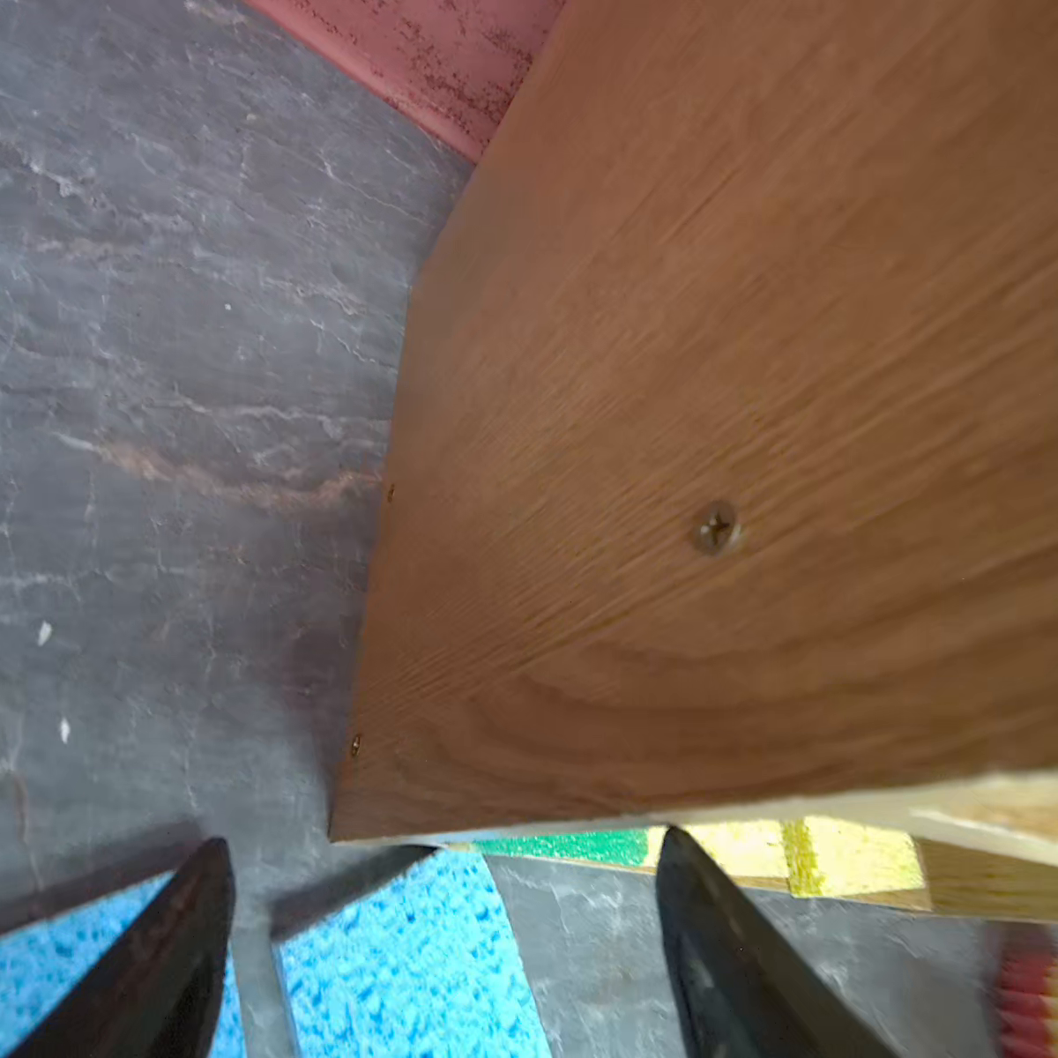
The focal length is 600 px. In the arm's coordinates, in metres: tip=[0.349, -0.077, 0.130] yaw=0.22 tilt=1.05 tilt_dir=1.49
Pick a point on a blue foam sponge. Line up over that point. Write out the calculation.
Blue foam sponge: pixel (401, 975)
Going straight down, the gripper lands at: (259, 881)
Gap right in the image ≈ 0.043 m
Gap up in the image ≈ -0.024 m
Image right, in the arm's axes = (cos(yaw), sin(yaw)) = (cos(0.22), sin(0.22)) = (0.976, 0.218)
Image up, in the arm's axes = (-sin(yaw), cos(yaw)) = (-0.218, 0.976)
Move = gap right * image right + gap up * image up = 0.043 * (0.976, 0.218) + (-0.024) * (-0.218, 0.976) = (0.047, -0.014) m
Target = tip + move = (0.349, -0.077) + (0.047, -0.014) = (0.396, -0.091) m
Length of the move = sqrt(0.047^2 + (-0.014)^2) = 0.049 m
Lined up before the move (within 0.02 m)? 0.049 >= 0.02, so no
